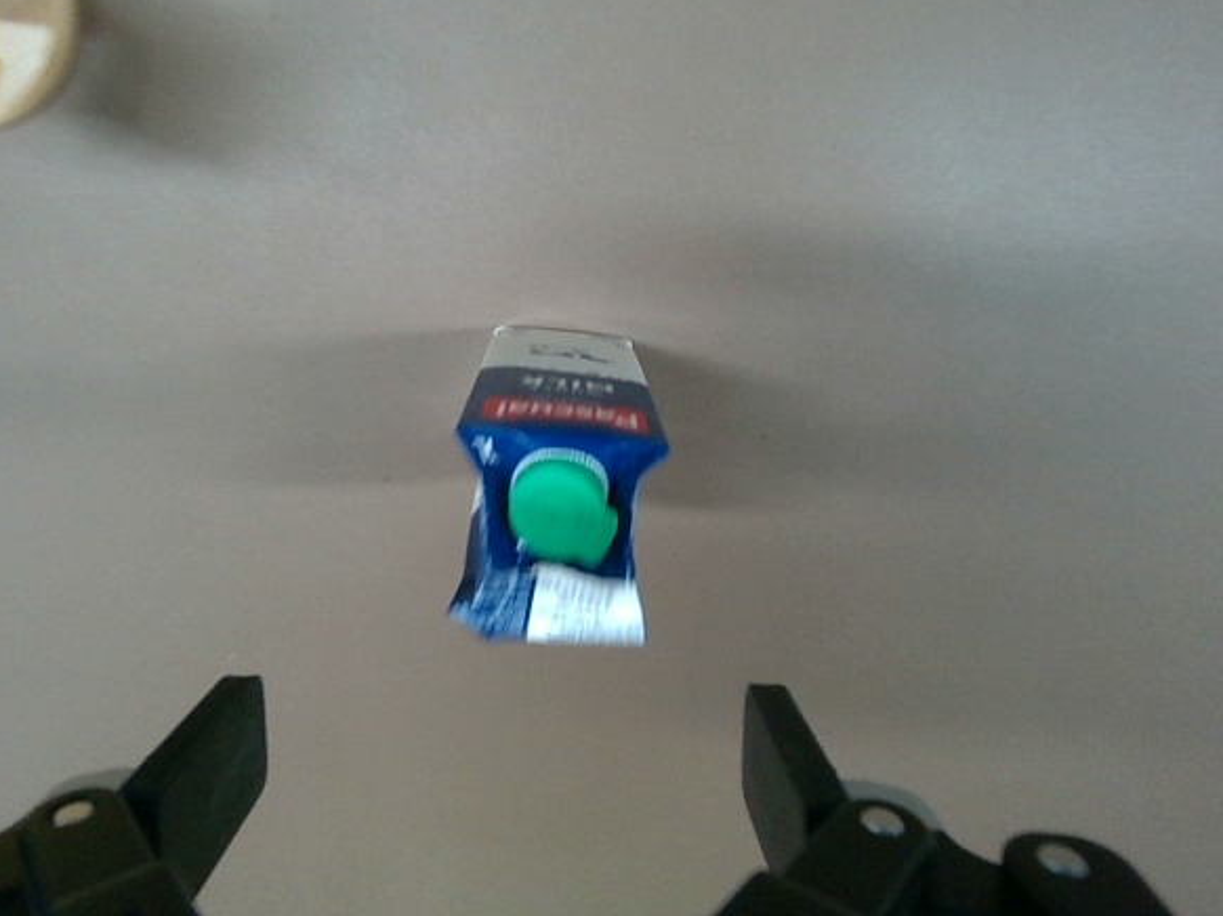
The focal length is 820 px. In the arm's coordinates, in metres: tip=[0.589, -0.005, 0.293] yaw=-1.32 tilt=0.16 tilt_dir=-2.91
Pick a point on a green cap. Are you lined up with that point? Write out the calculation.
Green cap: pixel (562, 517)
Where the gripper would land: (525, 540)
Gap right in the picture ≈ 0.012 m
Gap up in the picture ≈ 0.007 m
Picture right, in the arm's axes = (cos(yaw), sin(yaw)) = (cos(-1.32), sin(-1.32)) = (0.248, -0.969)
Picture up, in the arm's axes = (-sin(yaw), cos(yaw)) = (0.969, 0.248)
Move = gap right * picture right + gap up * picture up = 0.012 * (0.248, -0.969) + 0.007 * (0.969, 0.248) = (0.010, -0.010) m
Target = tip + move = (0.589, -0.005) + (0.010, -0.010) = (0.599, -0.015) m
Distance to move = sqrt(0.010^2 + (-0.010)^2) = 0.014 m
Lined up (within 0.02 m)? 0.014 < 0.02, so yes
